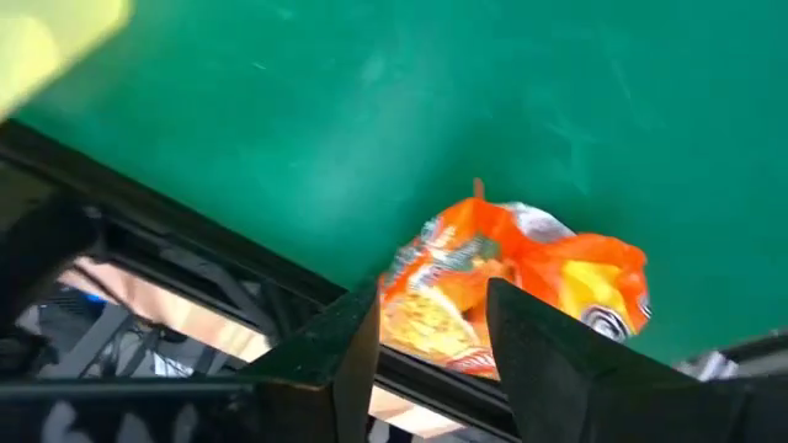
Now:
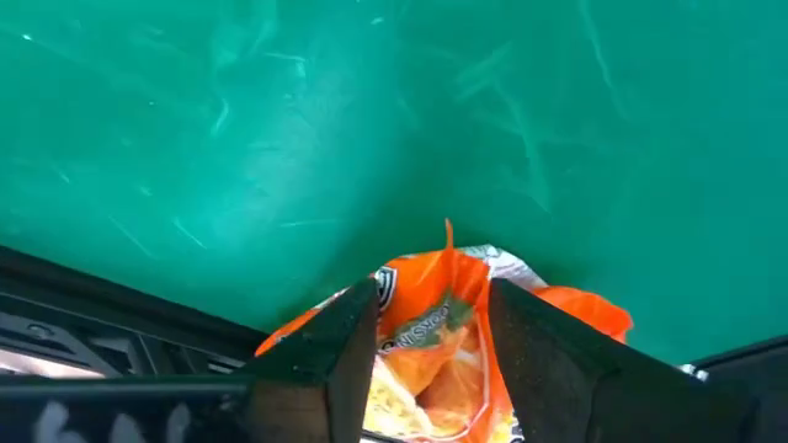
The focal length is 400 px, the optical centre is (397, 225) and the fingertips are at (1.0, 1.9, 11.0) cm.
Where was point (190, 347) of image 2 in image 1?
[299, 294]
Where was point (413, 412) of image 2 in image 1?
[462, 326]
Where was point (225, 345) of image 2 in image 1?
[321, 295]
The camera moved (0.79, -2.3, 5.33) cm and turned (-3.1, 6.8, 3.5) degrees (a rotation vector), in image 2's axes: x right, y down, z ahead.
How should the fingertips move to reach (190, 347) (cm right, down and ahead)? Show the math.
Match in image 1: (299, 294)
Lens distortion: small
Corrected for the turn = (299, 294) rotated by (3.1, -6.8, -3.5) degrees = (252, 281)
Shift in y = 281 - 347 = -66 px
Pixels from centre = 281 - 225 = 56 px
Depth = (focal length · move down - pixels from centre · move ahead) / shift = (400 · (-2.3) - 56 · 5.33) / (-66) = (-920 - 298.48) / (-66) = -1218.48 / (-66) = 18.5 cm
Right of the camera = (x - centre x) · depth / focal length = (190 - 397) · 18.5 / 400 = -9.6 cm
Down from the camera = (y - centre y) · depth / focal length = (347 - 225) · 18.5 / 400 = 5.6 cm
Offset = (right, down, depth) - fingertips = (-9.6, 5.6, 18.5) - (1.0, 1.9, 11.0) = (-10.6, 3.7, 7.5) cm
Between the fingers? no
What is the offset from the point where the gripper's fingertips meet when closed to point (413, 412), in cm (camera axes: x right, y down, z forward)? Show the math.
Match in image 1: (462, 326)
Lens distortion: small
Corrected for the turn = (462, 326) rotated by (3.1, -6.8, -3.5) degrees = (419, 300)
Shift in y = 300 - 412 = -112 px
Pixels from centre = 300 - 225 = 75 px
Depth = (focal length · move down - pixels from centre · move ahead) / shift = (400 · (-2.3) - 75 · 5.33) / (-112) = (-920 - 399.75) / (-112) = -1319.75 / (-112) = 11.8 cm
Right of the camera = (x - centre x) · depth / focal length = (413 - 397) · 11.8 / 400 = 0.5 cm
Down from the camera = (y - centre y) · depth / focal length = (412 - 225) · 11.8 / 400 = 5.5 cm
Offset = (right, down, depth) - fingertips = (0.5, 5.5, 11.8) - (1.0, 1.9, 11.0) = (-0.5, 3.6, 0.8) cm
Between the fingers? no
